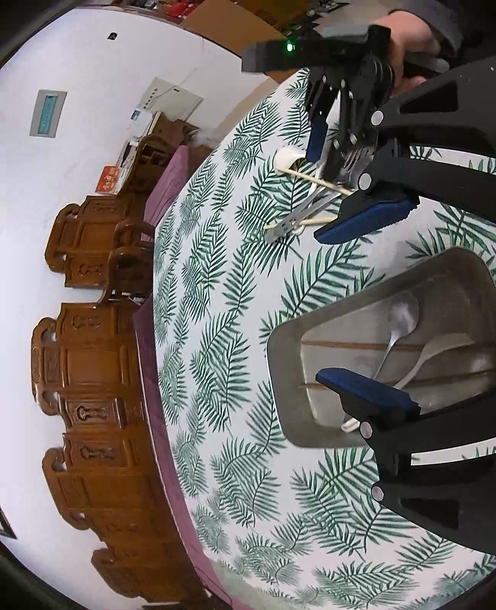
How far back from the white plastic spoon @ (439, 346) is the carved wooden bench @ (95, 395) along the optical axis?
About 764mm.
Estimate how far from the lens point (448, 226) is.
About 153mm.
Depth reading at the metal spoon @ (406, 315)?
About 181mm.
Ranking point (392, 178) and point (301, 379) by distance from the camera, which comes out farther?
Point (301, 379).
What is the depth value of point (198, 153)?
About 1062mm.
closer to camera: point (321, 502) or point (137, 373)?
Point (321, 502).
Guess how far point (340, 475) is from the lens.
About 202mm.
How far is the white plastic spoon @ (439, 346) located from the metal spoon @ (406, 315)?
About 42mm.
